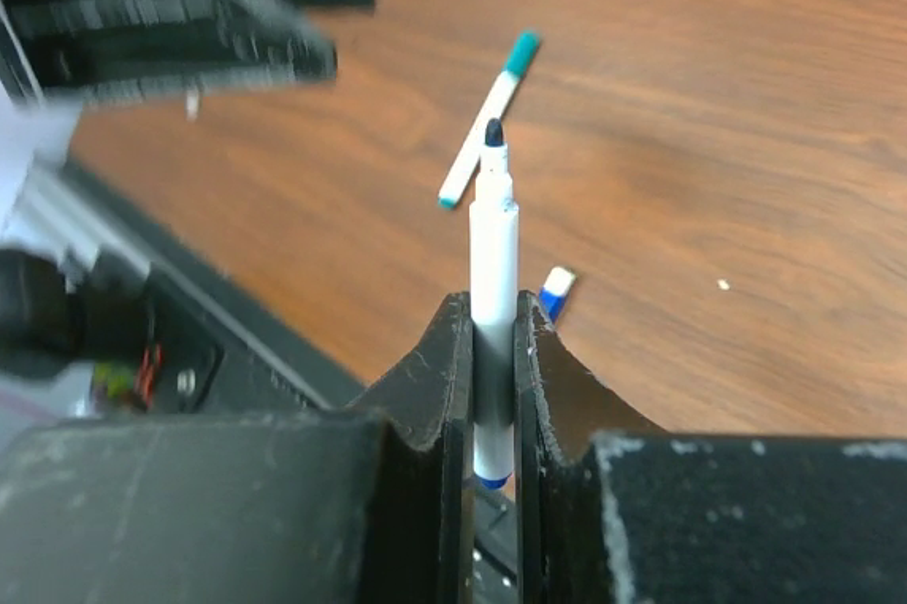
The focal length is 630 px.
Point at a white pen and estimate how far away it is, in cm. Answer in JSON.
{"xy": [493, 208], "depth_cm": 11.2}
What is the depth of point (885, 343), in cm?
28.1
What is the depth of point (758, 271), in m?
0.312
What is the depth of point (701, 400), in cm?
31.5
